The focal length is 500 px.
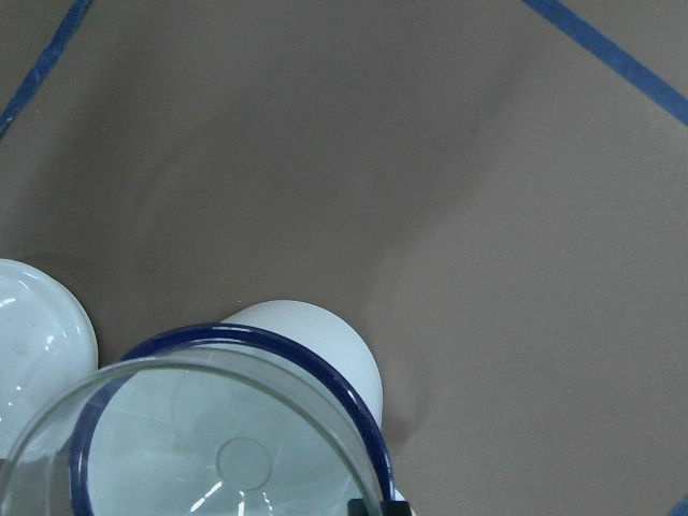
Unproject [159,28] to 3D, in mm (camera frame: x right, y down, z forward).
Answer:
(-94, -119, 255)

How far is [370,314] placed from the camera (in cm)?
25.4

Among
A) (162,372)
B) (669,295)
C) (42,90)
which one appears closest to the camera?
(162,372)

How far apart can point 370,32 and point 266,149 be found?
0.08 m

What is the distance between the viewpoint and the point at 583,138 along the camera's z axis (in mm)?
236

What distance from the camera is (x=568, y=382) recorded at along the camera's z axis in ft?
0.81

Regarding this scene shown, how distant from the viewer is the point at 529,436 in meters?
0.25

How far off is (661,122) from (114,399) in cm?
26.4

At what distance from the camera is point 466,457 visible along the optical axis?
0.833 feet

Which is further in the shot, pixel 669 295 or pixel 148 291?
pixel 148 291

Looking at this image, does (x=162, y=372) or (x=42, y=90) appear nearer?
(x=162, y=372)

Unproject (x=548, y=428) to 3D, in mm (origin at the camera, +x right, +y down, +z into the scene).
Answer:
(102, 84, 248)

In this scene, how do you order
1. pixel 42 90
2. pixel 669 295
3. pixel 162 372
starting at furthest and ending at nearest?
1. pixel 42 90
2. pixel 669 295
3. pixel 162 372

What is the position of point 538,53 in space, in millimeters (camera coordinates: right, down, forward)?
(92, -98, 236)

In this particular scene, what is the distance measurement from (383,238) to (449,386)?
0.08m

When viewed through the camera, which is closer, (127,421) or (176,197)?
(127,421)

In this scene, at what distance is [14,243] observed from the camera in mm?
274

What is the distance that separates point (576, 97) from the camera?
0.771ft

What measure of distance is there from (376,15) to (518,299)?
0.15 meters

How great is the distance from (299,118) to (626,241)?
0.17 m

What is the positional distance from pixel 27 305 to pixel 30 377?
3.8 centimetres

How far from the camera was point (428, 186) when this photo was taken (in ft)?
0.81

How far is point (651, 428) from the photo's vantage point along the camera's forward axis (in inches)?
9.53
